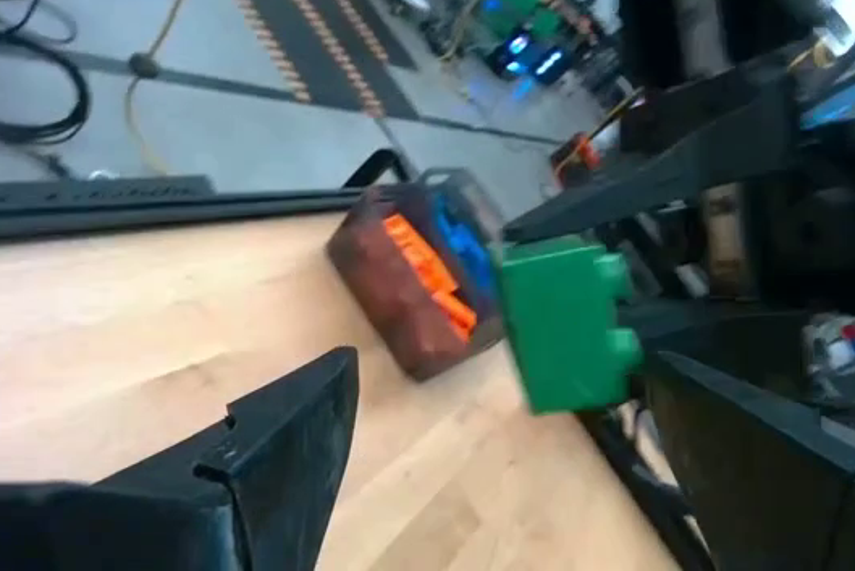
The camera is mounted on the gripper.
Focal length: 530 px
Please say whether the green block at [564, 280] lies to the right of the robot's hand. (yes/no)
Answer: yes
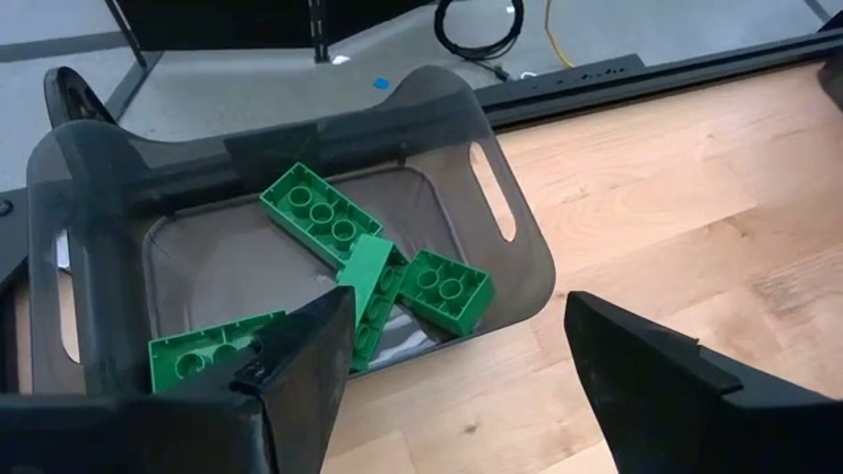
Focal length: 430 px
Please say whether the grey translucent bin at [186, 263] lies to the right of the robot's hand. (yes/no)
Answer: no
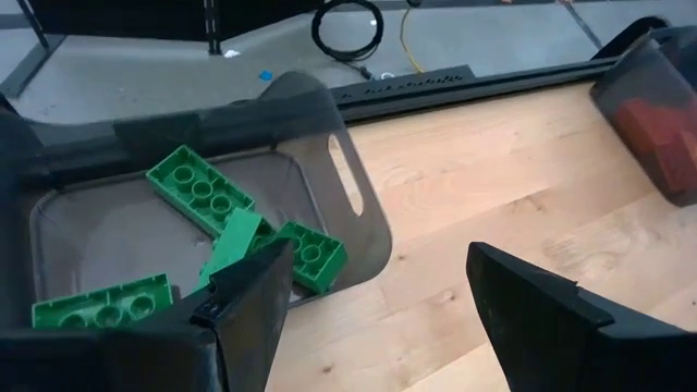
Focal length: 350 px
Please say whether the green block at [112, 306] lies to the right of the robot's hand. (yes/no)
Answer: no
